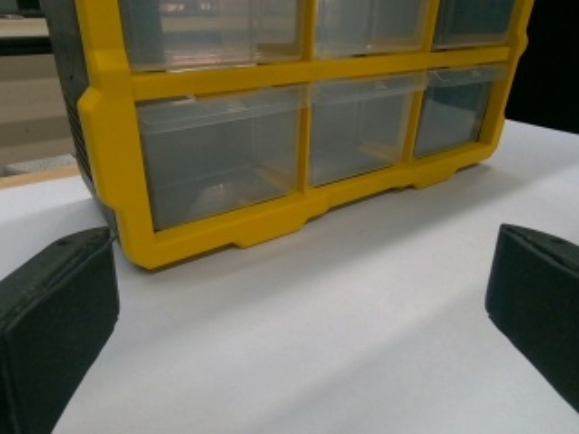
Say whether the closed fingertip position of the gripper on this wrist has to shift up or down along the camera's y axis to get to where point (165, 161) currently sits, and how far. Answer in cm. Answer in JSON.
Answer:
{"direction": "up", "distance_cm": 4.0}

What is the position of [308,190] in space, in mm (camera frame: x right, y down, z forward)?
(14, -20, 300)

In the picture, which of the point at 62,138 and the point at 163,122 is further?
the point at 62,138

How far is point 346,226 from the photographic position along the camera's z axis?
0.307m

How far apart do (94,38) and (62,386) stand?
159mm

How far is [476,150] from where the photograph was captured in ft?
1.329

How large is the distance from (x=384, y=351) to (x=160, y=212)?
150 mm

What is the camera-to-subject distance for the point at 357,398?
0.562 ft

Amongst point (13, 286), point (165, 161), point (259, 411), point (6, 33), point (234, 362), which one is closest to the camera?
point (13, 286)

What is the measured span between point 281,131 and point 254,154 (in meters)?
0.025

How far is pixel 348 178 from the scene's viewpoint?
331 mm

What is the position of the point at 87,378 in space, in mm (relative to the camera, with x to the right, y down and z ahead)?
(-92, 74, 171)

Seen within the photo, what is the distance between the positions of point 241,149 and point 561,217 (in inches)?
10.40

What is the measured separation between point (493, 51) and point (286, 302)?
0.302 m

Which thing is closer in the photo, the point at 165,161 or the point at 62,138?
the point at 165,161

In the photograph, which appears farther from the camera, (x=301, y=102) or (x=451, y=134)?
(x=451, y=134)

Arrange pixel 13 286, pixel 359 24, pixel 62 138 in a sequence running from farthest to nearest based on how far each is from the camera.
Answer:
pixel 62 138, pixel 359 24, pixel 13 286

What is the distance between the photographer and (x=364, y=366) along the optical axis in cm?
18.7

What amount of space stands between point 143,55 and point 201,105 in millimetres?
39

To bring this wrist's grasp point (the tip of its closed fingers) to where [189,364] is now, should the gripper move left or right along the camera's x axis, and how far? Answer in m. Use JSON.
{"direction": "left", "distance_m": 0.048}

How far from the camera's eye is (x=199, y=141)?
237mm

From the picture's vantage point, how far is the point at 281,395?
171mm

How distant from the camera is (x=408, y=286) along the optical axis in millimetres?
243

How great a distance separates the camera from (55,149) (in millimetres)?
1262

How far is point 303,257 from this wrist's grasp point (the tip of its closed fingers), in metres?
0.154

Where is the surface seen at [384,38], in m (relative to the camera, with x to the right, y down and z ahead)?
(0.069, -0.131, 0.293)

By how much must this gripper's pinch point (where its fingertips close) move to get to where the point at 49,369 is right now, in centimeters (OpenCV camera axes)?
(-4.3, 2.0, -4.8)
